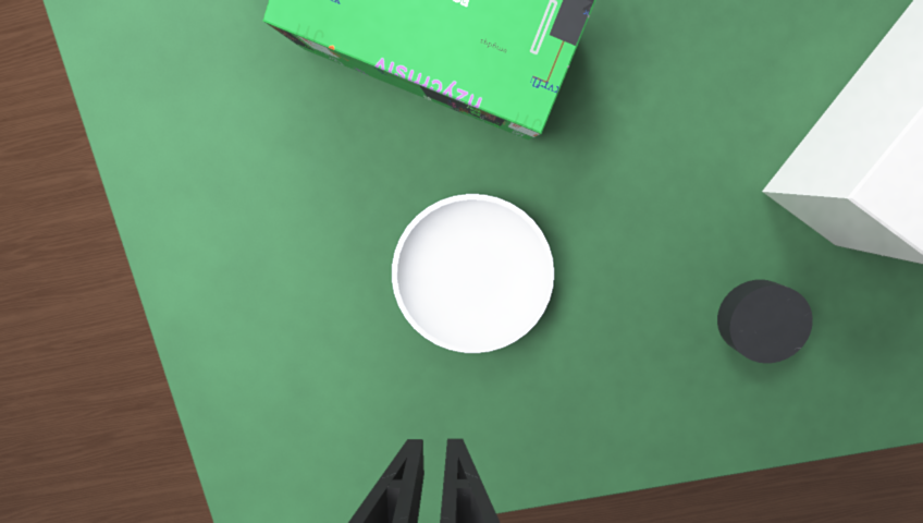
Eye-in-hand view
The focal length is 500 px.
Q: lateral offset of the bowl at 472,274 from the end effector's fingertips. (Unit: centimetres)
1.1 cm to the right
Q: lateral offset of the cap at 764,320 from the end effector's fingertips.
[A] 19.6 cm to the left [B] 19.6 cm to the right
B
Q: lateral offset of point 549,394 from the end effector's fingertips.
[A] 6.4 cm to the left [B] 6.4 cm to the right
B
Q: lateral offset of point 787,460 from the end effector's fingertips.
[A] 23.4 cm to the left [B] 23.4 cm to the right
B
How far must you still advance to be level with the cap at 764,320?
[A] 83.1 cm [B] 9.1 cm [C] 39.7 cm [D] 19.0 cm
D
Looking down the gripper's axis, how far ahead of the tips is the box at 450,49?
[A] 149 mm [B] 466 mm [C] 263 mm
A
